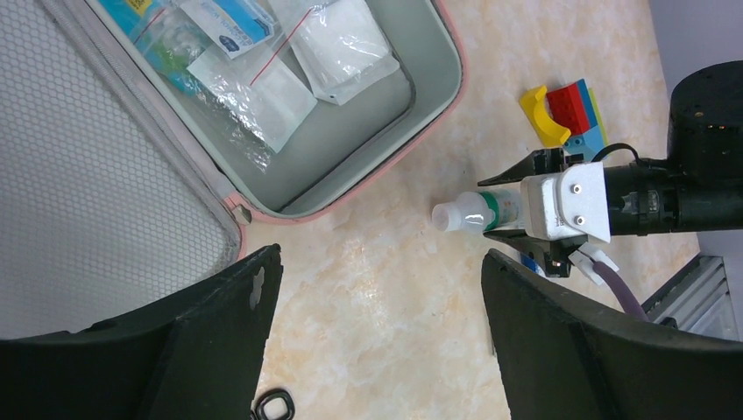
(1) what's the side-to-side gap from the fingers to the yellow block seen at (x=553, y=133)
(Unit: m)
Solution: Right by 0.223 meters.
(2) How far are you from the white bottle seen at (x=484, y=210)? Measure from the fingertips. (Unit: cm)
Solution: Approximately 26.0 centimeters.
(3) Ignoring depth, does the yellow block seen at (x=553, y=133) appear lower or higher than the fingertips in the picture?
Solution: Higher.
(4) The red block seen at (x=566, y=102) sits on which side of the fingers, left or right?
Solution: Right.
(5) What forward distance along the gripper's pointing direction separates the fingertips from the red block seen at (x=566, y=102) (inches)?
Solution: Approximately 13.1 inches.
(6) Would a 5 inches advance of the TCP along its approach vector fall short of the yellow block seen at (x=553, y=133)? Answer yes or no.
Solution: Yes.
